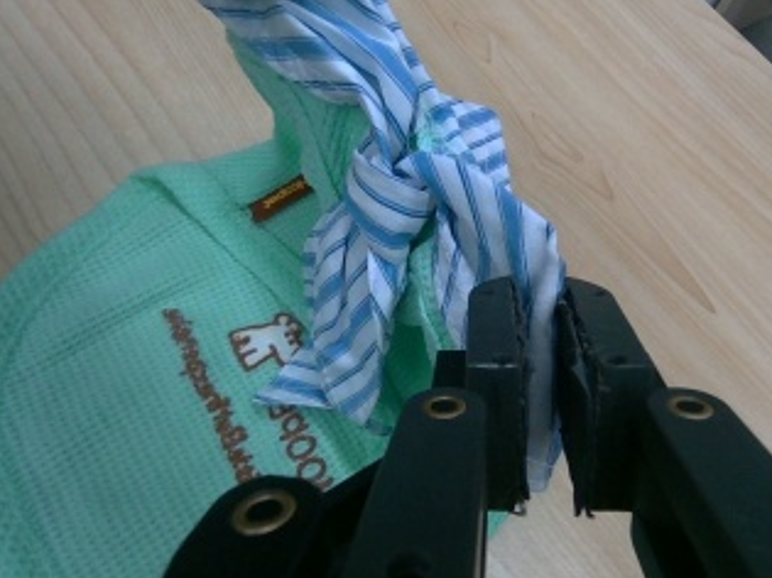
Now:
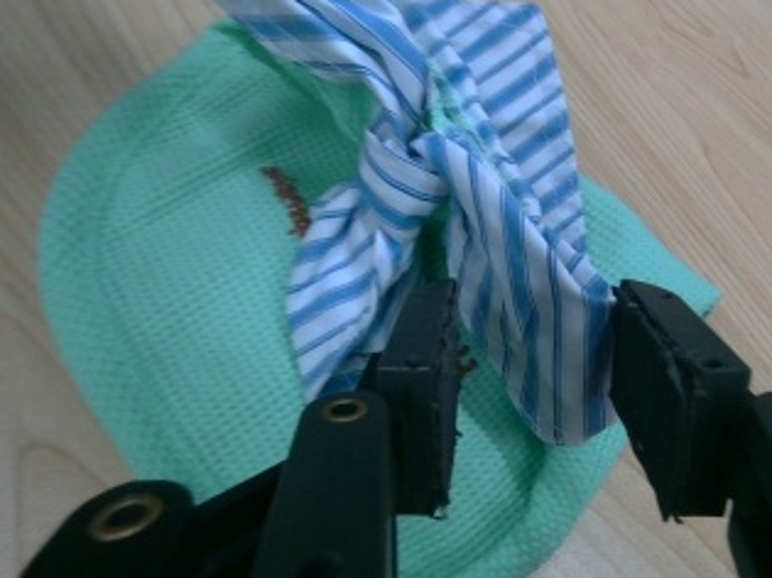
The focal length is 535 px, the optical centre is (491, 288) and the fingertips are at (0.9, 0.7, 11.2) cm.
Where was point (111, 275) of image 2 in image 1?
[9, 416]
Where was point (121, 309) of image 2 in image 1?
[14, 450]
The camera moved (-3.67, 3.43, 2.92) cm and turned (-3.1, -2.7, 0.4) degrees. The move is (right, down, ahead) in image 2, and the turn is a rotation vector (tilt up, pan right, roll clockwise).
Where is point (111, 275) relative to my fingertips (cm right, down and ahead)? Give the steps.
Same point in image 1: (9, 416)
Lens distortion: small
With the camera's turn undone = (9, 416) rotated by (3.1, 2.7, -0.4) degrees = (59, 384)
Disparity in y = 384 - 275 = 109 px
Pixels from centre = 384 - 288 = 96 px
Depth = (focal length * move down - pixels from centre * move ahead) / disparity = (535 * 3.43 - 96 * 2.92) / 109 = (1835.05 - 280.32) / 109 = 1554.73 / 109 = 14.3 cm
Right of the camera ~ -10.3 cm
Down from the camera ~ -0.3 cm
Offset = (right, down, depth) - fingertips = (-10.3, -0.3, 14.3) - (0.9, 0.7, 11.2) = (-11.2, -1.0, 3.1) cm
Between the fingers? no
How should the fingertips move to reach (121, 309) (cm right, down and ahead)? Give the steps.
Same point in image 1: (14, 450)
Lens distortion: small
With the camera's turn undone = (14, 450) rotated by (3.1, 2.7, -0.4) degrees = (65, 416)
Disparity in y = 416 - 309 = 107 px
Pixels from centre = 416 - 288 = 128 px
Depth = (focal length * move down - pixels from centre * move ahead) / disparity = (535 * 3.43 - 128 * 2.92) / 107 = (1835.05 - 373.76) / 107 = 1461.29 / 107 = 13.7 cm
Right of the camera = (x - centre x) * depth / focal length = (121 - 491) * 13.7 / 535 = -9.5 cm
Down from the camera = (y - centre y) * depth / focal length = (309 - 288) * 13.7 / 535 = 0.5 cm
Offset = (right, down, depth) - fingertips = (-9.5, 0.5, 13.7) - (0.9, 0.7, 11.2) = (-10.4, -0.2, 2.5) cm
Between the fingers? no
